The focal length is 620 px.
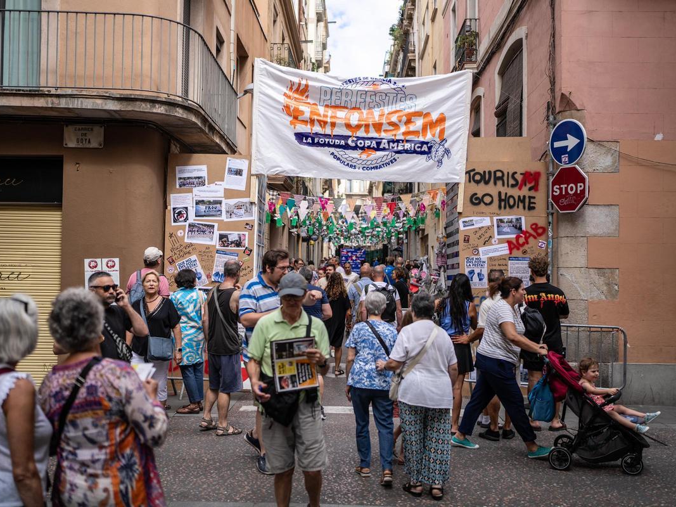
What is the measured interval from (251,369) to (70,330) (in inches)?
68.2

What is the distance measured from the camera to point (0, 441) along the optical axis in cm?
265

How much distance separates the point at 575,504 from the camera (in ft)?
16.8

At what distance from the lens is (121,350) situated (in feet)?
15.4

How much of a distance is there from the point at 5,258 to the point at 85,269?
56.1 inches

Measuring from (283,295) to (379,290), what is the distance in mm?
4422

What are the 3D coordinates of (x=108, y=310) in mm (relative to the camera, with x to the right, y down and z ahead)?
(-1861, 466, 5089)

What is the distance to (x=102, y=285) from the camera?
15.7 ft

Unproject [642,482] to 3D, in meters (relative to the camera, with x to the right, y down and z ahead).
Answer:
(2.81, 2.11, 5.68)

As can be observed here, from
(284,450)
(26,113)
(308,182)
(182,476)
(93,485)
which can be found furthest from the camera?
(308,182)

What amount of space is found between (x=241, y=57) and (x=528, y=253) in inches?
398

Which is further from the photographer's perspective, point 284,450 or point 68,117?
point 68,117

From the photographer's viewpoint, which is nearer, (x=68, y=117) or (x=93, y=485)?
(x=93, y=485)

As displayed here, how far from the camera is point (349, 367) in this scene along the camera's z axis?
668 centimetres

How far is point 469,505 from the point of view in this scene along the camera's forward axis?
5.08 m

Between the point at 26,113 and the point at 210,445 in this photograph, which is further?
the point at 26,113

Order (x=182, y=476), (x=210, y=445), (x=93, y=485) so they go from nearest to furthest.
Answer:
(x=93, y=485)
(x=182, y=476)
(x=210, y=445)

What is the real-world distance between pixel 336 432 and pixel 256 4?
46.2 ft

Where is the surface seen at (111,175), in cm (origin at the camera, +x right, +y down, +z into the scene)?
(-343, -119, 950)

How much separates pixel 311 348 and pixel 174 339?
355cm

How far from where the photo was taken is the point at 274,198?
15.6 meters

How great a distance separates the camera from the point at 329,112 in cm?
937

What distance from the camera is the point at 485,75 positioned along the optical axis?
15725mm
